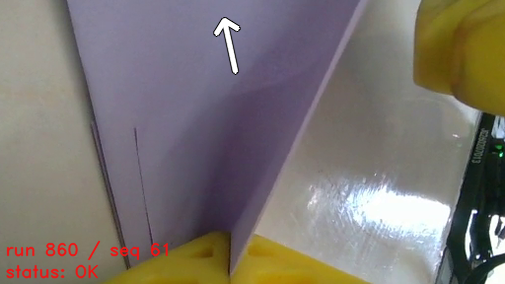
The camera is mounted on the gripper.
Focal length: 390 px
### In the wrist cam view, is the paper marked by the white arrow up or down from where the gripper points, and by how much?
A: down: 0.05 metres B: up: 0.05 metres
B: up: 0.05 metres

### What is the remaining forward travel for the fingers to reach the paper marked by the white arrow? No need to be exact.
0.03 metres

